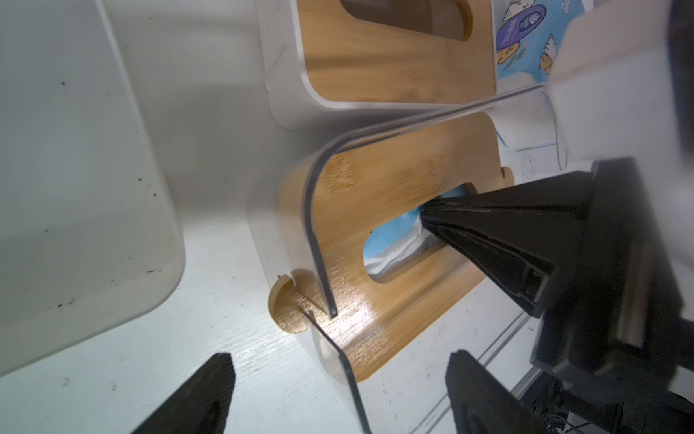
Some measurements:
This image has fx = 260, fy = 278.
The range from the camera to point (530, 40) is 25.5 centimeters.
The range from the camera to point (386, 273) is 14.2 centimeters.
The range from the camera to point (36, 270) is 12.3 centimeters.
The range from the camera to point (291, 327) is 12.7 centimeters.
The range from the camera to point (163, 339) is 15.2 centimeters.
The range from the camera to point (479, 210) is 14.4 centimeters.
